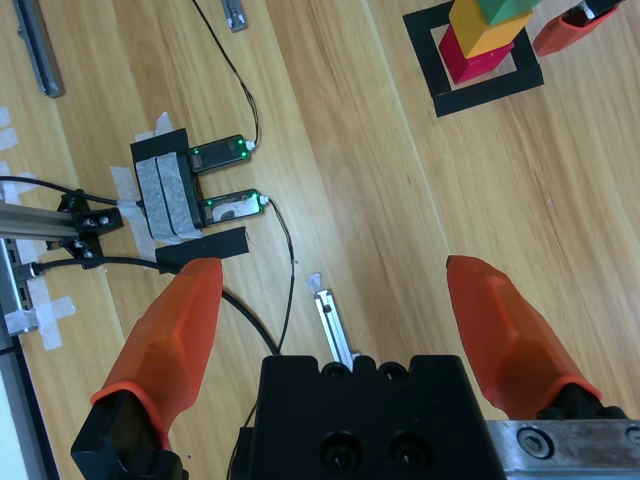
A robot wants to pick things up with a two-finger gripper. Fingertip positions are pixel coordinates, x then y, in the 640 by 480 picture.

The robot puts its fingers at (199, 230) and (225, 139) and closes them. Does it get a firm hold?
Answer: No

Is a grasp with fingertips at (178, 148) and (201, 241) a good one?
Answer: Yes

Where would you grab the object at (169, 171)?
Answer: [[183, 146], [211, 238]]

